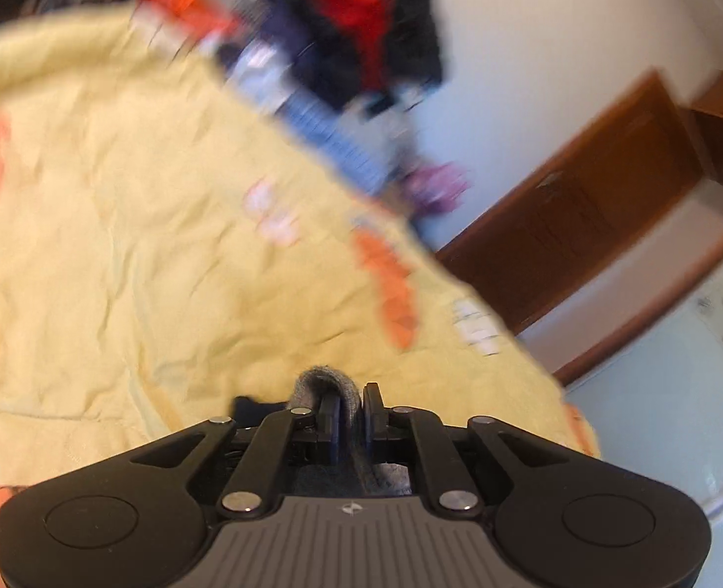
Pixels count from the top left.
What's the length of the vector from the surface at (516, 67) to the surface at (452, 264) in metres? Answer in JSON.
Answer:
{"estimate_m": 1.29}
What's the length of the vector from the surface at (644, 335) to the surface at (150, 197) in metres? Answer in JSON.
Answer:
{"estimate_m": 1.58}
What's the length of the vector from the surface at (519, 290) to the surface at (549, 99) in metres? Answer in JSON.
Answer:
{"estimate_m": 1.27}
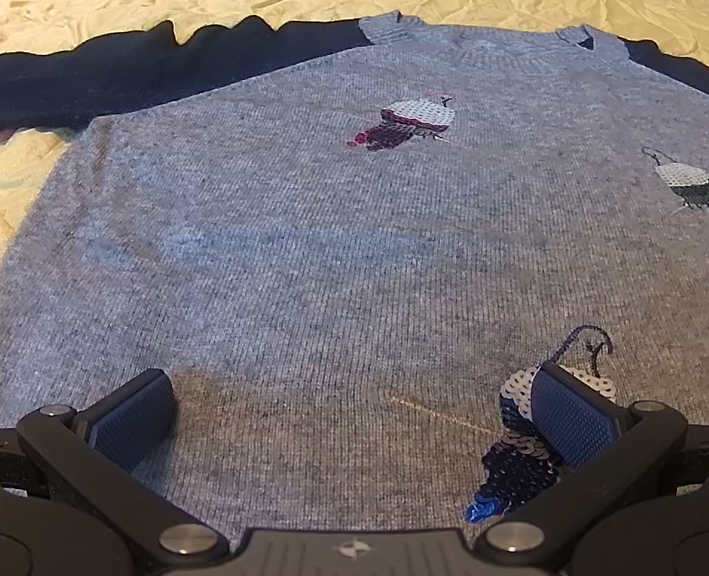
What's the length of the vector from the surface at (259, 437) to the surface at (157, 112) in metres? Answer in JSON.
Answer:
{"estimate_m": 0.18}
What's the length of the vector from the surface at (548, 447) to the surface at (579, 131) in metres? Answer in JSON.
Answer:
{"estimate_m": 0.18}
What's the length of the vector from the surface at (251, 381) to the surface at (53, 267) in metres? Answer in JSON.
Answer:
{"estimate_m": 0.09}
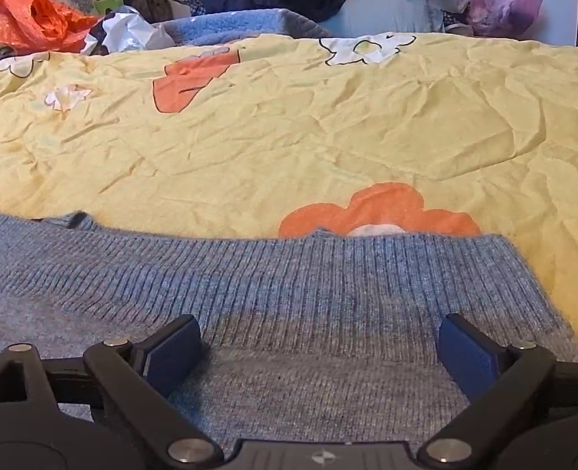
What's the length of the vector from the surface at (126, 399) to the surface at (167, 362) in metres? Answer in JSON.
Answer:
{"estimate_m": 0.04}
What's the length of the vector from the surface at (238, 83) to the surface at (446, 15) in metres? Answer in JSON.
Answer:
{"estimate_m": 1.47}
What's the length of the vector from the surface at (485, 85) to the surface at (65, 121) in metres? Answer in JSON.
Answer:
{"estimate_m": 0.39}
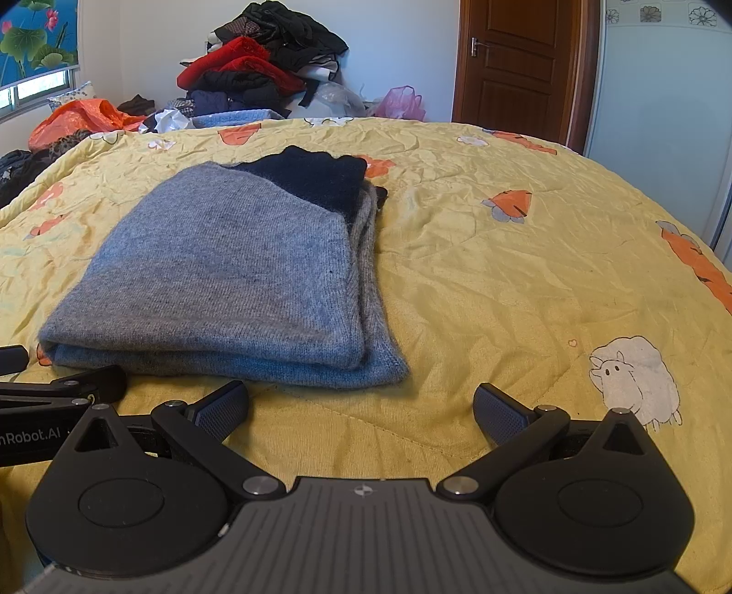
What's the length of the vector from the surface at (164, 154) to the surface at (253, 348) in metres? Answer in JSON.
Answer:
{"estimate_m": 0.54}
What's the length of the vector from the surface at (327, 230) to the surface at (391, 437) in metres? Answer in JSON.
Answer:
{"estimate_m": 0.11}
What's the length of the vector from the surface at (192, 145) to the surface at (560, 229) in metres? Answer in JSON.
Answer:
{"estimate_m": 0.58}
